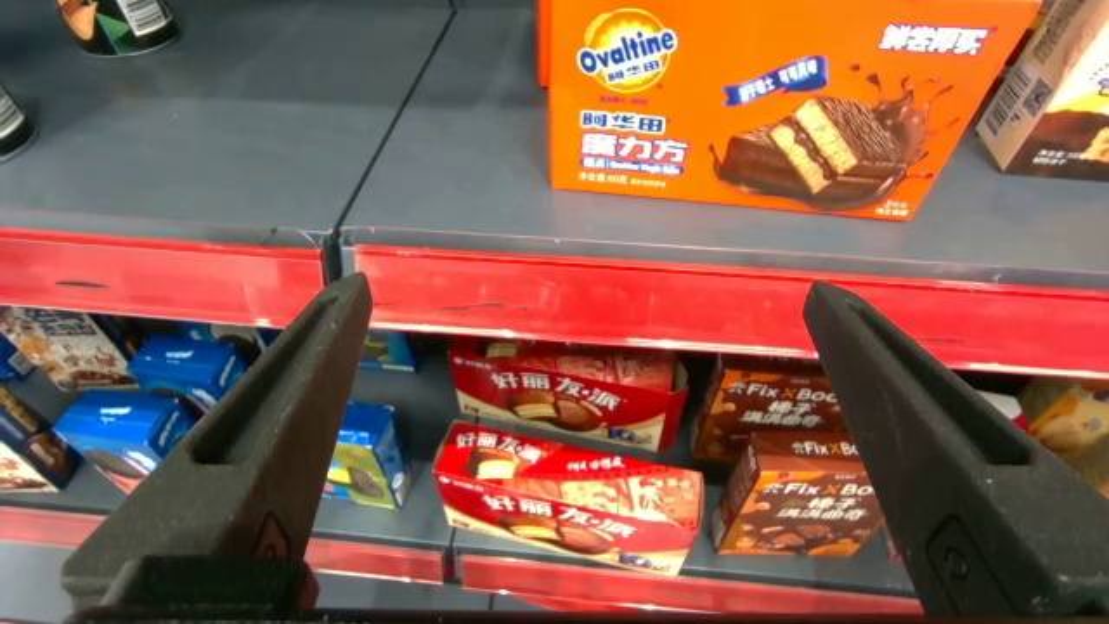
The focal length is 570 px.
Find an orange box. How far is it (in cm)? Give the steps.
Pixel: (782, 104)
Edge pixels: (548, 110), (976, 110)
Size in pixels = 976 - 548 = 428 px
Actual size: about 17.0 cm
Depth = focal length * actual size / size in pixels = 570 * 17.0 / 428 = 22.6 cm
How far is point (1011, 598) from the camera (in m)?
0.068
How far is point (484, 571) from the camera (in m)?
0.564
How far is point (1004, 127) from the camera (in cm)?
28.8
